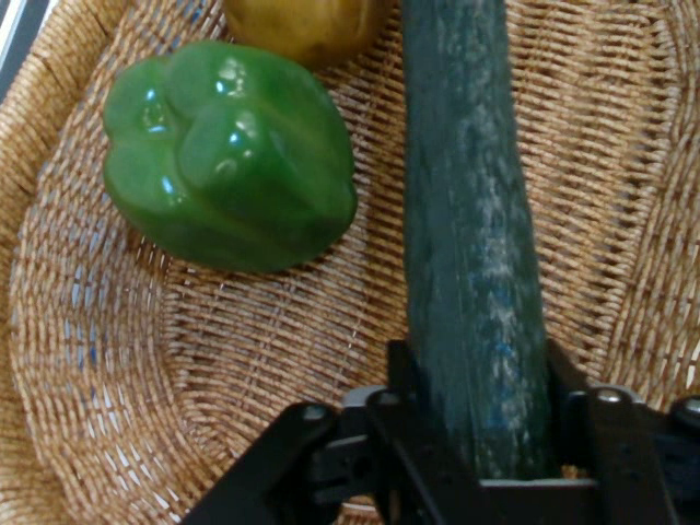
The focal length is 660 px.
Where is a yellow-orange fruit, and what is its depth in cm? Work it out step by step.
Location: (299, 24)
Edge pixels: (230, 35), (376, 35)
Span in the image = 376 - 230 = 146 px
Physical span ≈ 5.9 cm
Depth = focal length * physical span / span in the image = 660 * 5.9 / 146 = 26.7 cm
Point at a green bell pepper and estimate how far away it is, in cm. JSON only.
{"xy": [231, 159], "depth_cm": 19.4}
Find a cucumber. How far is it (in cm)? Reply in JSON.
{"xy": [473, 240], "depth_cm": 15.5}
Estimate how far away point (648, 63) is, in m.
0.271
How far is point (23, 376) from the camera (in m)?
0.222
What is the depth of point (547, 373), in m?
0.152
